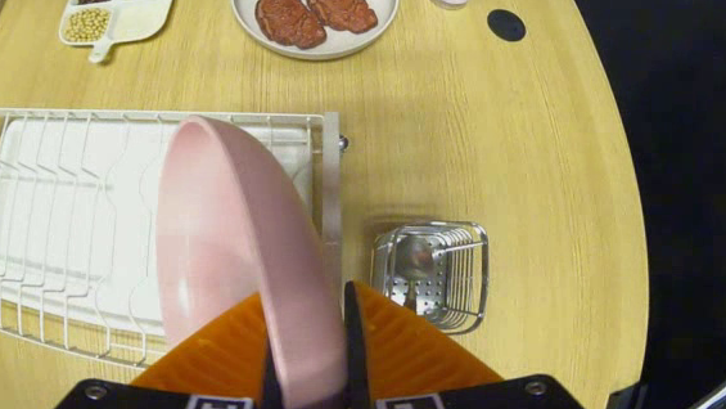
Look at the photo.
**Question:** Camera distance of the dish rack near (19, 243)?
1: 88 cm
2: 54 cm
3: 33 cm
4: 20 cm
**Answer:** 3

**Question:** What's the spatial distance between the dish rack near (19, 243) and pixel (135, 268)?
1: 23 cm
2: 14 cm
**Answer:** 2

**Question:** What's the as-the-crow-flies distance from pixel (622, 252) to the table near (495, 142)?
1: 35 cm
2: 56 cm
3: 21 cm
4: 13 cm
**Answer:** 3

